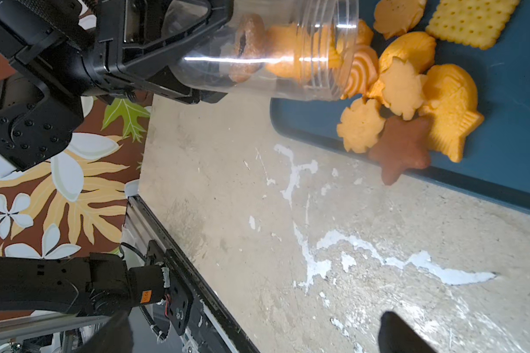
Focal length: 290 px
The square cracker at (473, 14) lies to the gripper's right.
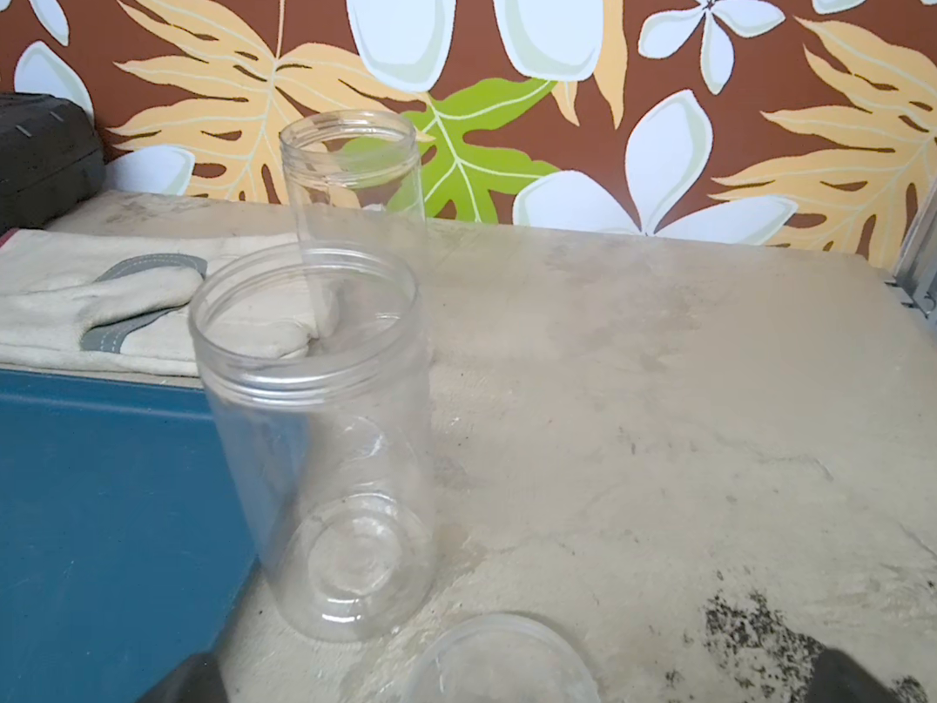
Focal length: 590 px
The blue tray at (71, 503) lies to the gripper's left.
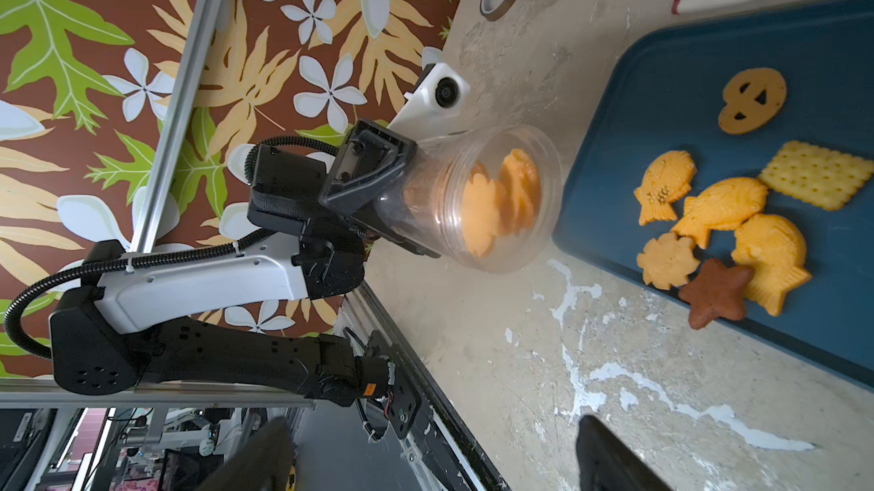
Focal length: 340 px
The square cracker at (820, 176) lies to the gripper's right.
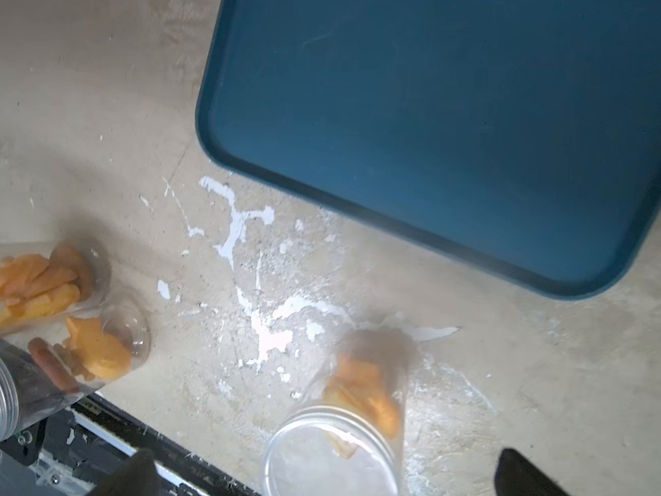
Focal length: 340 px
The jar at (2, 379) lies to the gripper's left.
